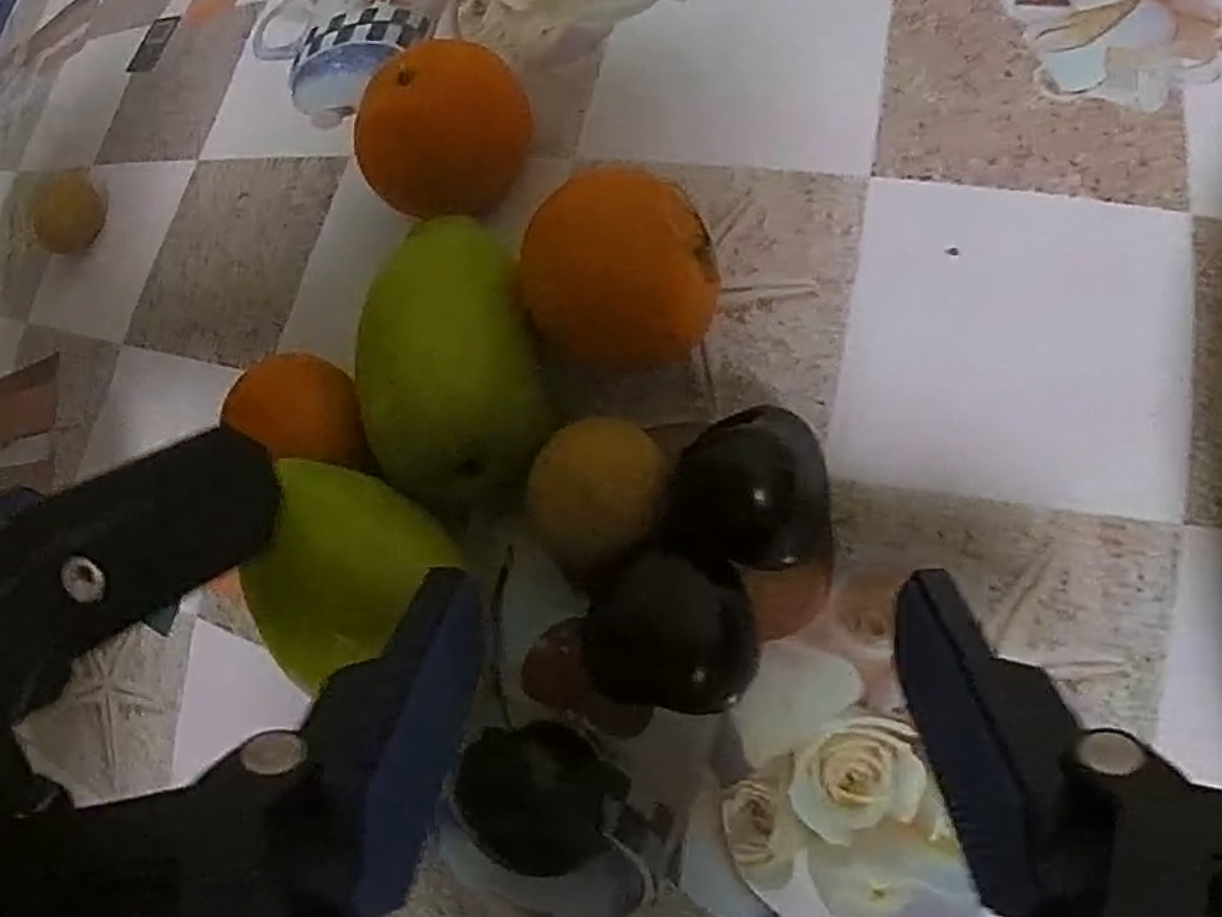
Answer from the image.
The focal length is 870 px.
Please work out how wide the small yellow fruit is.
0.026 m.
